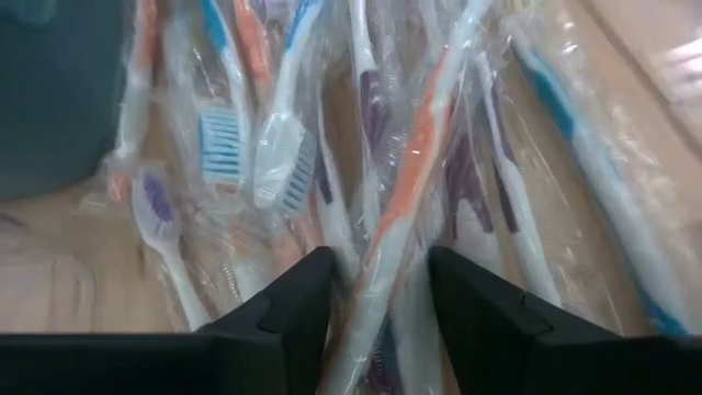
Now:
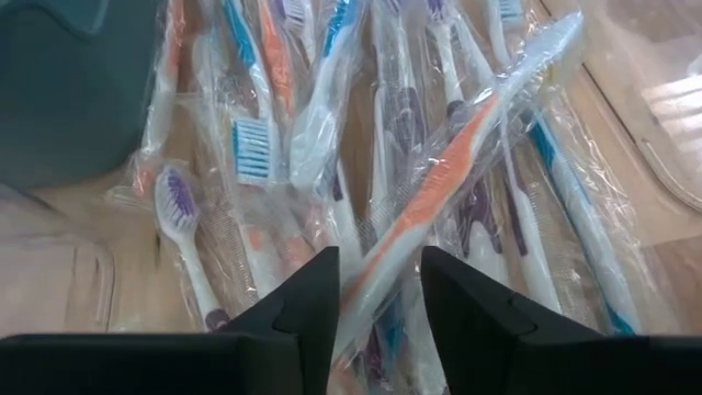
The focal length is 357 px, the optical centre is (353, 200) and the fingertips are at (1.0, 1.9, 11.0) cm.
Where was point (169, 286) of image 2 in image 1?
[155, 302]
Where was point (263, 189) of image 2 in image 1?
[236, 187]
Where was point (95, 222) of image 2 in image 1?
[71, 234]
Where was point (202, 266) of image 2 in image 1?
[188, 276]
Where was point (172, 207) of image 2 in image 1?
[150, 214]
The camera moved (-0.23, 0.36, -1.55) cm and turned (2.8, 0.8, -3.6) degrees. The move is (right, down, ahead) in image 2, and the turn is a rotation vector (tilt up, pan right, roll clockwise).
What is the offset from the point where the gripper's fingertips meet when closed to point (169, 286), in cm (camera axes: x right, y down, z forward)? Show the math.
Match in image 1: (155, 302)
Lens distortion: small
With the camera's turn undone = (155, 302) rotated by (-2.8, -0.8, 3.6) degrees = (139, 309)
Shift in x = 139 - 169 = -30 px
Pixels from centre = 139 - 353 = -214 px
Depth = (focal length · move right - pixels from centre · move ahead) / shift = (357 · (-0.23) - (-214) · (-1.55)) / (-30) = (-82.11 - 331.7) / (-30) = -413.81 / (-30) = 13.8 cm
Right of the camera = (x - centre x) · depth / focal length = (169 - 353) · 13.8 / 357 = -7.1 cm
Down from the camera = (y - centre y) · depth / focal length = (286 - 200) · 13.8 / 357 = 3.3 cm
Offset = (right, down, depth) - fingertips = (-7.1, 3.3, 13.8) - (1.0, 1.9, 11.0) = (-8.1, 1.4, 2.8) cm
Between the fingers? no
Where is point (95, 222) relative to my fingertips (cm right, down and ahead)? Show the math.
Match in image 1: (71, 234)
Lens distortion: small
With the camera's turn undone = (71, 234) rotated by (-2.8, -0.8, 3.6) degrees = (59, 234)
Shift in x = 59 - 95 = -36 px
Pixels from centre = 59 - 353 = -294 px
Depth = (focal length · move right - pixels from centre · move ahead) / shift = (357 · (-0.23) - (-294) · (-1.55)) / (-36) = (-82.11 - 455.7) / (-36) = -537.81 / (-36) = 14.9 cm
Right of the camera = (x - centre x) · depth / focal length = (95 - 353) · 14.9 / 357 = -10.8 cm
Down from the camera = (y - centre y) · depth / focal length = (222 - 200) · 14.9 / 357 = 0.9 cm
Offset = (right, down, depth) - fingertips = (-10.8, 0.9, 14.9) - (1.0, 1.9, 11.0) = (-11.8, -1.0, 3.9) cm
Between the fingers? no
